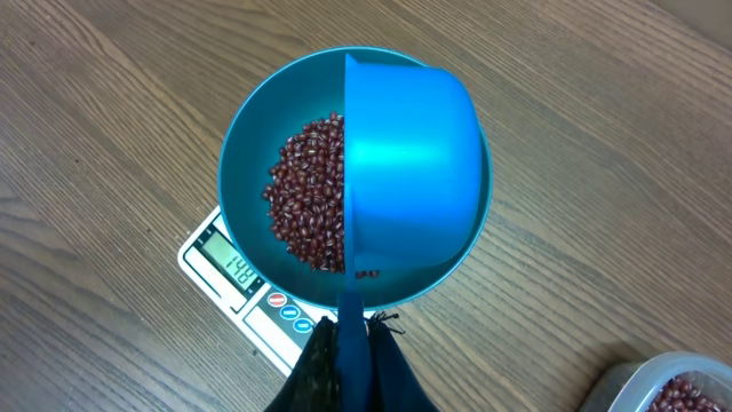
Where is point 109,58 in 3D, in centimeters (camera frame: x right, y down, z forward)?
(-25.0, -14.4, 36.3)

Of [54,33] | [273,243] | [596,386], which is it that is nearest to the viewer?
[273,243]

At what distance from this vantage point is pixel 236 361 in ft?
0.994

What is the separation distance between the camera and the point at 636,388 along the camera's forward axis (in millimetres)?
228

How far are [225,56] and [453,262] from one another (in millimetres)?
295

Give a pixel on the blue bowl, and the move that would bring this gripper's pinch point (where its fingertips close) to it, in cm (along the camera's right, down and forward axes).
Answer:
(246, 149), offset (-7.9, -7.2, 15.7)

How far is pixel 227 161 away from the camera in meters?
0.233

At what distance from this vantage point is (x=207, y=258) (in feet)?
1.000

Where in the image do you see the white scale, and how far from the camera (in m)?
[222, 266], 0.304 m

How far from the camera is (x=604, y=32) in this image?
355 millimetres

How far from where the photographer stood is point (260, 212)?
0.265 m

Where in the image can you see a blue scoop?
[406, 160]

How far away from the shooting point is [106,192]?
13.19 inches

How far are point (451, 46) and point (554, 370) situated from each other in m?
0.300

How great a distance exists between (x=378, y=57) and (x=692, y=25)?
0.332 m

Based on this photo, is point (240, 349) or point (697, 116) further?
point (697, 116)

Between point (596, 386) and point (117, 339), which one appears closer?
point (596, 386)

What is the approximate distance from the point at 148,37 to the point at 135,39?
0.013m

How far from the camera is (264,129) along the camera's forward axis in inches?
10.35

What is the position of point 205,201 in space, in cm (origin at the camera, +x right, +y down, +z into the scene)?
(-14.1, -0.2, 33.1)
